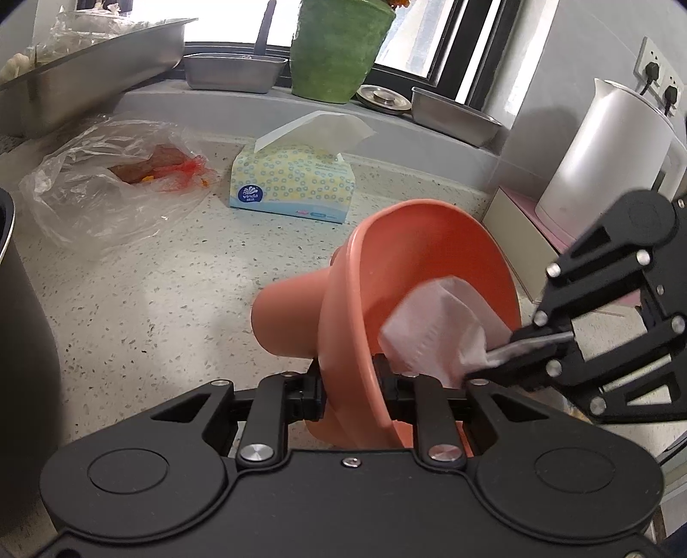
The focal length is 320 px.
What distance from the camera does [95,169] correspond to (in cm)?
21.6

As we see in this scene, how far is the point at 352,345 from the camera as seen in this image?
0.08 metres

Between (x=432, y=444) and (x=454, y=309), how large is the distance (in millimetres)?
93

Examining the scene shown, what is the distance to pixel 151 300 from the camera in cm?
20.7

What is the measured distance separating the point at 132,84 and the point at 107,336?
351mm

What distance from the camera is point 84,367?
0.15m

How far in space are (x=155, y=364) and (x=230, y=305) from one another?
0.242 ft

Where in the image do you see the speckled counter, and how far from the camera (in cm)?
[171,292], 21.9 cm

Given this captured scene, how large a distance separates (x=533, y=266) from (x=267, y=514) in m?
0.38

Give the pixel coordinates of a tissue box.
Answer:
[292,184]

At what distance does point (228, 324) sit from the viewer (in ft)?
0.70

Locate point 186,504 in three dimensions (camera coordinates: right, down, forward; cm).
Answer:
(-2.9, 3.9, 4.0)

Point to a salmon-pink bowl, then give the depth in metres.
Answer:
(429, 266), 0.186 metres

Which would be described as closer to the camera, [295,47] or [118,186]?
[118,186]

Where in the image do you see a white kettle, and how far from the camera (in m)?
(609, 154), 0.258 m

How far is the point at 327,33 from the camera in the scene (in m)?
0.29

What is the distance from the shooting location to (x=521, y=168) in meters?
0.41

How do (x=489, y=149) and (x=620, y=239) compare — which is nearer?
(x=620, y=239)

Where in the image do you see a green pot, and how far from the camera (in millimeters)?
(339, 43), 301 millimeters

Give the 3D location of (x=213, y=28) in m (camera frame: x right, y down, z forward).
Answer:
(-0.254, -0.468, 0.409)

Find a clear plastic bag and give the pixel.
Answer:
[111,189]

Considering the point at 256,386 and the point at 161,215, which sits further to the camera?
the point at 161,215

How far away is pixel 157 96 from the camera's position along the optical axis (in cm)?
30.4
